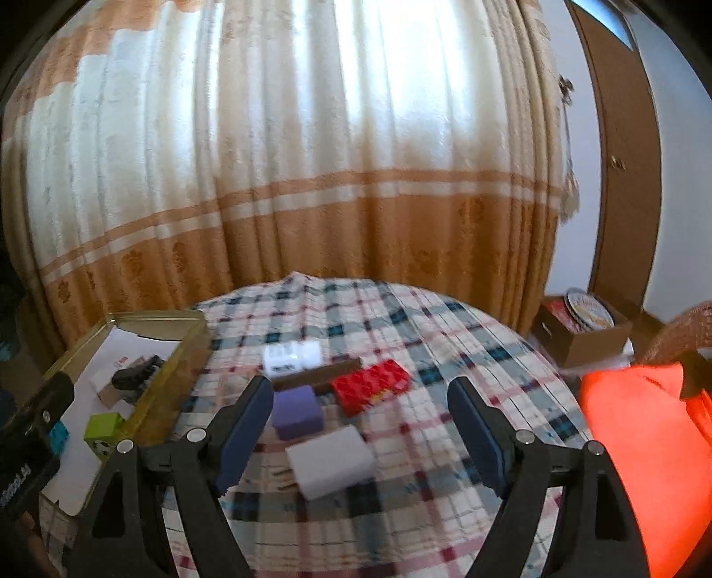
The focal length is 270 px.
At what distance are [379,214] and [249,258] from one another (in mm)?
319

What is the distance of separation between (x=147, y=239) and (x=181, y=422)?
64.2 centimetres

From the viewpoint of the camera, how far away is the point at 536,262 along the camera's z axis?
2.188 ft

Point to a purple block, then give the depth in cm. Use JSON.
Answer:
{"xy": [297, 412], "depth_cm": 19.9}

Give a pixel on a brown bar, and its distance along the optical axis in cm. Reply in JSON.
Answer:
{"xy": [317, 378], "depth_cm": 23.7}

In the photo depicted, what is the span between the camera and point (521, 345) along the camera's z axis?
0.259m

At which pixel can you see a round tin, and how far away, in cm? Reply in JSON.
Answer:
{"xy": [583, 320], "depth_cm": 69.6}

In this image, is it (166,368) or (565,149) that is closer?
(166,368)

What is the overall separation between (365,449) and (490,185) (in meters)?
0.700

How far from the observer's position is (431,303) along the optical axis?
36.0cm

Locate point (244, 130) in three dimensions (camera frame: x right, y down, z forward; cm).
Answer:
(-24.9, -38.5, 47.0)

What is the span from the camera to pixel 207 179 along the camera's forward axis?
1.626 ft

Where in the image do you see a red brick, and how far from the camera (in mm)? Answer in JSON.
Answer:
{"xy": [371, 384], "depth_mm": 221}

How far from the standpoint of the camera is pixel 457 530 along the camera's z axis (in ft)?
0.371

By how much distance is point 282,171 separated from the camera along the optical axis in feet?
1.684

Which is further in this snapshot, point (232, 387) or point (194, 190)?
point (194, 190)

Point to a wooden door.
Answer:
[623, 178]

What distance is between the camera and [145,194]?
535 millimetres

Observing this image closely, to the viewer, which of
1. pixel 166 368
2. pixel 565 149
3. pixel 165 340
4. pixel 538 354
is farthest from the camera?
pixel 565 149

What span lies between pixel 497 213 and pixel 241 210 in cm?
63.1

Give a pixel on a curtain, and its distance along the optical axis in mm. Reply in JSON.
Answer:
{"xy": [289, 178], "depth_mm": 523}

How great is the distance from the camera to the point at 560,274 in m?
0.890

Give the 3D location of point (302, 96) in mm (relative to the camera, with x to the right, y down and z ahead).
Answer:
(-120, -448, 448)
